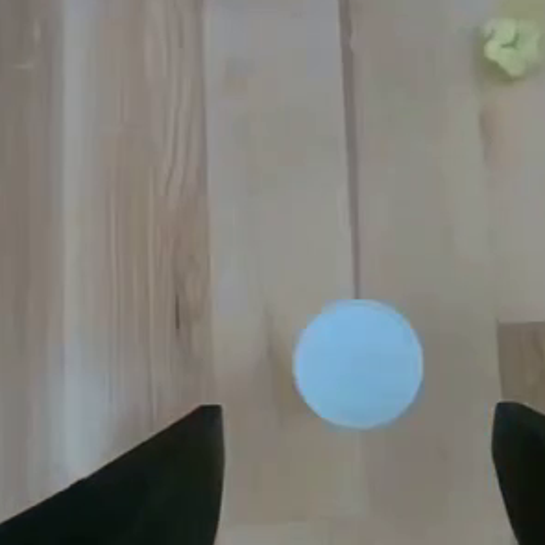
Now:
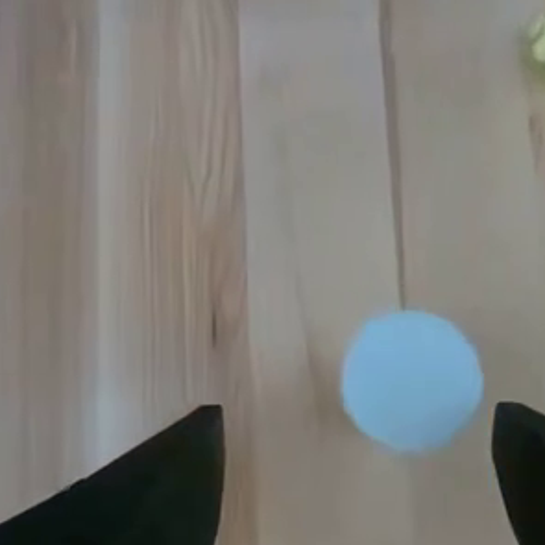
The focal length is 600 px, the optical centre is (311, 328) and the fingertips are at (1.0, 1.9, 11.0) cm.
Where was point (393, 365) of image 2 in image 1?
[343, 352]
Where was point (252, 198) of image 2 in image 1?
[215, 189]
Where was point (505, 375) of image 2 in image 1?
[450, 360]
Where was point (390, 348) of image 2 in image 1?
[342, 336]
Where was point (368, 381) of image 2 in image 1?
[321, 367]
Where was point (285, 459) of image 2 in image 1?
[244, 437]
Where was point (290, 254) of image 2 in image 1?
[251, 243]
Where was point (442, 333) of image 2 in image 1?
[389, 322]
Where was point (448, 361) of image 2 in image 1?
[395, 348]
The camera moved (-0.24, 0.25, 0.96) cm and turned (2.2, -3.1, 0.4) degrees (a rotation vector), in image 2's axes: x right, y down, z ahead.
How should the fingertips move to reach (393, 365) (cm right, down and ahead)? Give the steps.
Match in image 1: (343, 352)
Lens distortion: small
Without the rotation = (343, 352) rotated by (-2.2, 3.1, -0.4) degrees = (376, 375)
Shift in x = 376 − 393 = -17 px
Pixels from centre = 376 − 311 = 65 px
Depth = (focal length × move right − pixels from centre × move ahead) / shift = (600 × (-0.24) − 65 × 0.96) / (-17) = (-144 − 62.4) / (-17) = -206.4 / (-17) = 12.1 cm
Right of the camera = (x − centre x) × depth / focal length = (393 − 311) × 12.1 / 600 = 1.7 cm
Down from the camera = (y − centre y) × depth / focal length = (365 − 328) × 12.1 / 600 = 0.7 cm
Offset = (right, down, depth) − fingertips = (1.7, 0.7, 12.1) − (1.0, 1.9, 11.0) = (0.7, -1.2, 1.1) cm
Is that point where the fingertips would close? maybe
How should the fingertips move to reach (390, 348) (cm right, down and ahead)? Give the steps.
Match in image 1: (342, 336)
Lens distortion: small
Without the rotation = (342, 336) rotated by (-2.2, 3.1, -0.4) degrees = (375, 359)
Shift in x = 375 − 390 = -15 px
Pixels from centre = 375 − 311 = 64 px
Depth = (focal length × move right − pixels from centre × move ahead) / shift = (600 × (-0.24) − 64 × 0.96) / (-15) = (-144 − 61.44) / (-15) = -205.44 / (-15) = 13.7 cm
Right of the camera = (x − centre x) × depth / focal length = (390 − 311) × 13.7 / 600 = 1.8 cm
Down from the camera = (y − centre y) × depth / focal length = (348 − 328) × 13.7 / 600 = 0.5 cm
Offset = (right, down, depth) − fingertips = (1.8, 0.5, 13.7) − (1.0, 1.9, 11.0) = (0.8, -1.4, 2.7) cm
Is that point where the fingertips would close? no
